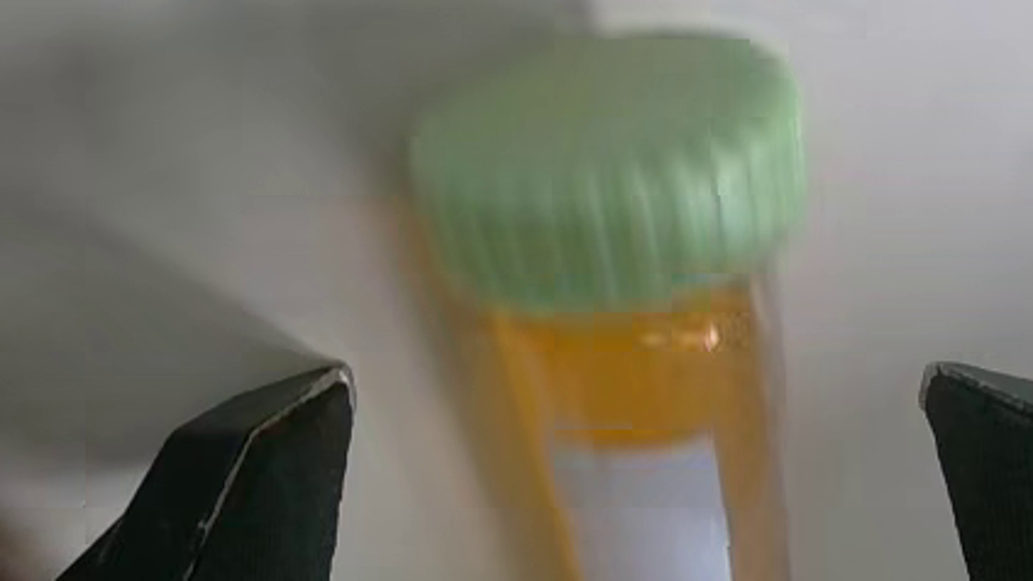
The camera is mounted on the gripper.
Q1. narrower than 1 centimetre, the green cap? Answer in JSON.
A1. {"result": false}

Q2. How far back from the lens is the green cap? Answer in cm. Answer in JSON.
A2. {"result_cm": 7.3}

